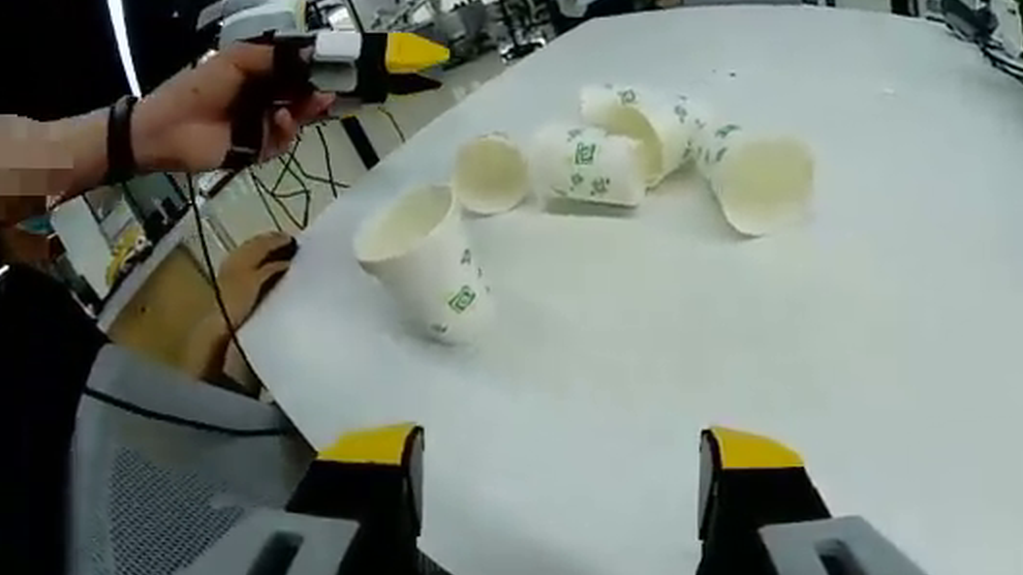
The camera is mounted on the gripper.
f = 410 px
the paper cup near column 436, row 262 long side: 10.2 cm
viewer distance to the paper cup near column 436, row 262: 22.2 cm
